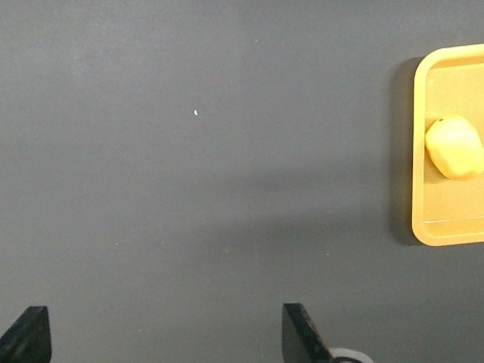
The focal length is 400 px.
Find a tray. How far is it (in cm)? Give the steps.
Pixel: (469, 80)
Opposite edges: (464, 46), (464, 242)
Size in the image = 242 − 46 = 196 px
True size ≈ 25.9 cm
Depth = focal length × true size / size in the image = 400 × 25.9 / 196 = 52.9 cm
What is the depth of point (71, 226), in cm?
57.7
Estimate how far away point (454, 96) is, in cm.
52.8
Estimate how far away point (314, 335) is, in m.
0.13
